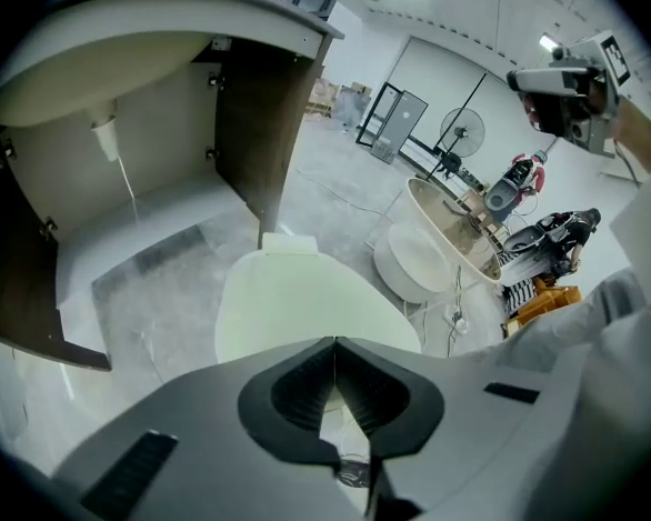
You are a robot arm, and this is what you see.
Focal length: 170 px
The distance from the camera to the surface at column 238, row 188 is 56.4cm.
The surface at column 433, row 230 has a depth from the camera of 46.4cm.
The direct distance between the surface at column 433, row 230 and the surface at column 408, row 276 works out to 26.6cm.
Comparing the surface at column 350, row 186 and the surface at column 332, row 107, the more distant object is the surface at column 332, row 107.
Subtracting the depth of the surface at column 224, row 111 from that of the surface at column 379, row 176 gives 137.2cm.
